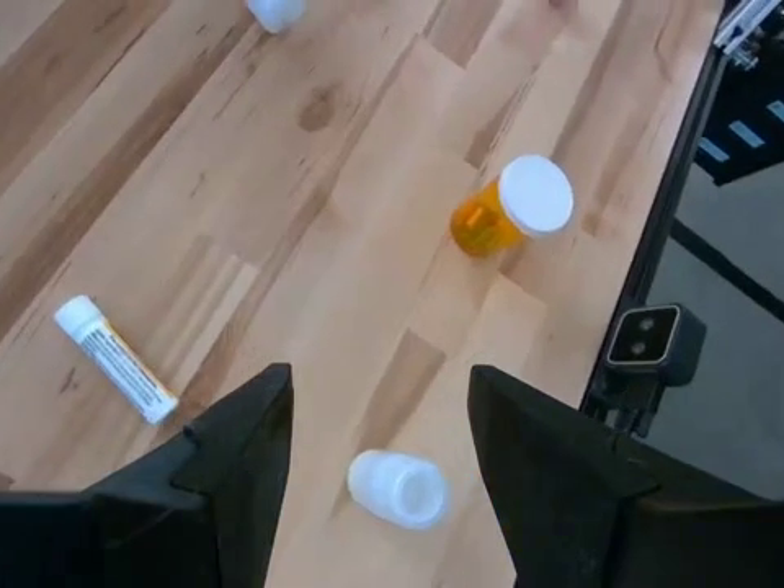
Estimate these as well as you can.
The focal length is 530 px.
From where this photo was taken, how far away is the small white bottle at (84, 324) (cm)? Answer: about 25.6 centimeters
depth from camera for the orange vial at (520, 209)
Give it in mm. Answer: about 290 millimeters
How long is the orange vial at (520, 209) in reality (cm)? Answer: about 7.4 centimeters
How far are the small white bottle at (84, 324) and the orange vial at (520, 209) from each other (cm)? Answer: about 23.4 centimeters
